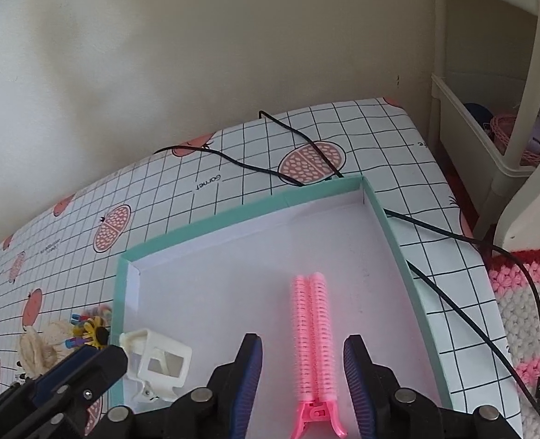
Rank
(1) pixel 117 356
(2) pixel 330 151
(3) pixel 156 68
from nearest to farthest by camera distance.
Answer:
(1) pixel 117 356, (2) pixel 330 151, (3) pixel 156 68

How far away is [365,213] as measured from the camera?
0.22 meters

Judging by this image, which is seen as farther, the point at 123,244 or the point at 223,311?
the point at 123,244

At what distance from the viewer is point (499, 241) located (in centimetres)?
16.3

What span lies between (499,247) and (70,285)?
18.17 inches

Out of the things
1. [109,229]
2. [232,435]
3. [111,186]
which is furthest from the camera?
[111,186]

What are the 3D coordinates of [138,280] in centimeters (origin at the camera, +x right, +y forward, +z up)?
(-13.0, 25.3, -5.5)

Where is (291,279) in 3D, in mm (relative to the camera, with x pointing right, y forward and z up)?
(16, 208, -45)

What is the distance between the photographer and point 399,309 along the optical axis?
6.65 inches

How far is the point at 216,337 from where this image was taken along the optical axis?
0.20 m

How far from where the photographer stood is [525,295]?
0.481 ft

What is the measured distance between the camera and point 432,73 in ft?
1.11

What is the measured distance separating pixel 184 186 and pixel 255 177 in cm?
9.0

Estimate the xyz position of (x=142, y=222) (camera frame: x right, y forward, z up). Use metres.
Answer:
(-0.150, 0.312, 0.001)

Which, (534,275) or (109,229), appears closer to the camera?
(534,275)

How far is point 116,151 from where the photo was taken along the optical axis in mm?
465

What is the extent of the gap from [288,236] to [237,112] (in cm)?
27.6

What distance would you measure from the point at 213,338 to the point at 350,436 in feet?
0.40

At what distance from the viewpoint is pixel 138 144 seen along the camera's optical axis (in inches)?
18.05

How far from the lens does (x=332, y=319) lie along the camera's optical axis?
0.18 meters

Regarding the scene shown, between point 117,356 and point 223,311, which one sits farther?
point 223,311

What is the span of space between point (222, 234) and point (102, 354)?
0.14 m

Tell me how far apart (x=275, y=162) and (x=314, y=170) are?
1.86 inches
